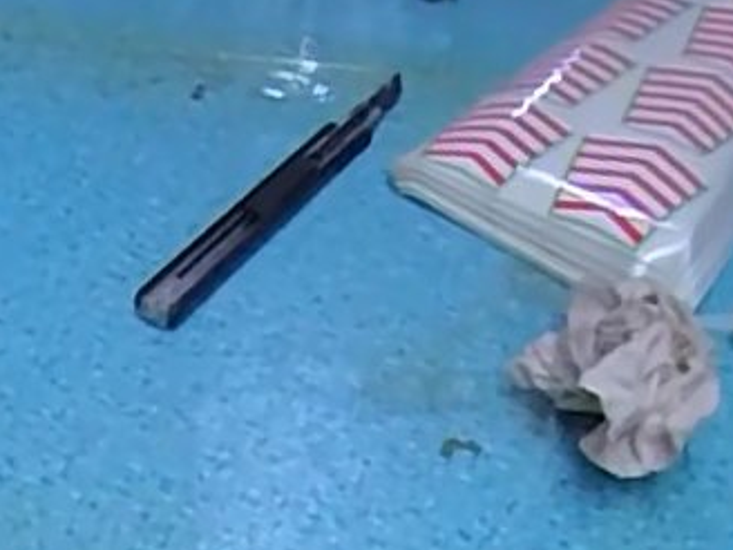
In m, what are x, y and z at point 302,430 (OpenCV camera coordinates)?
(-0.018, 0.042, 0.360)

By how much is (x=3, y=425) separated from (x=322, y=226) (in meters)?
0.127

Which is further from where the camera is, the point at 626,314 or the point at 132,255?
the point at 132,255

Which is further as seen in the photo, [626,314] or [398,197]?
[398,197]

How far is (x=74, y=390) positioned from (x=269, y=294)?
0.228 ft

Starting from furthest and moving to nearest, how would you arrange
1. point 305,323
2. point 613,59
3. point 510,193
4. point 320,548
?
point 613,59, point 510,193, point 305,323, point 320,548

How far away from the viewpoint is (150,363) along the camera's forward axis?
36.8 cm

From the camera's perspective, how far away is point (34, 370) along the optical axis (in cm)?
35.8

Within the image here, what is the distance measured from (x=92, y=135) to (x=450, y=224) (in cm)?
12.5

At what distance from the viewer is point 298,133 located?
1.509ft

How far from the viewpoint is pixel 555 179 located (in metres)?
0.441

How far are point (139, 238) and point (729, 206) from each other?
194 mm

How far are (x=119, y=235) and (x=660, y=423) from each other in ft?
0.558

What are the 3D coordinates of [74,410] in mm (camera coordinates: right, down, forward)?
(-79, 37, 351)

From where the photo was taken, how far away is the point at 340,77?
19.16 inches

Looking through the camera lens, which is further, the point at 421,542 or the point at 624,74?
the point at 624,74

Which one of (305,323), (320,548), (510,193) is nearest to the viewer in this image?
(320,548)

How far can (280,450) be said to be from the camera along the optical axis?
35.3 centimetres

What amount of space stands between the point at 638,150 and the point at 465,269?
7.6cm

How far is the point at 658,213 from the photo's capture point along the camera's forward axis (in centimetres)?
42.8

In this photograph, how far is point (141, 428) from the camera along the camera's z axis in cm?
35.1

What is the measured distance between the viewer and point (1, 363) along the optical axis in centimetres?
35.7

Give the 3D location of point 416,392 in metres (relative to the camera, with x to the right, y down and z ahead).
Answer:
(0.014, 0.033, 0.377)
